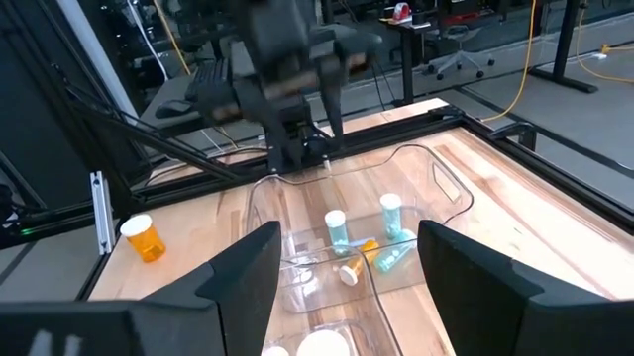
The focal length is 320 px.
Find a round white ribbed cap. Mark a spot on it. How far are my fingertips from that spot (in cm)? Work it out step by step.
Where the fingertips would meet: pixel (354, 233), depth ≈ 10.9 cm
Round white ribbed cap: pixel (324, 342), depth ≈ 27.8 cm
Forward = object depth − fingertip depth = 27.8 − 10.9 = 16.9 cm
Right of the fingertips ≈ -1.0 cm
Down from the fingertips ≈ 12.4 cm
Straight-line distance = √(forward² + right² + down²) = √(16.9² + (-1.0)² + 12.4²) = 21.0 cm
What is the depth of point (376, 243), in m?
0.453
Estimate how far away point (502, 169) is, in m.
0.550
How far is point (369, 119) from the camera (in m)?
0.838
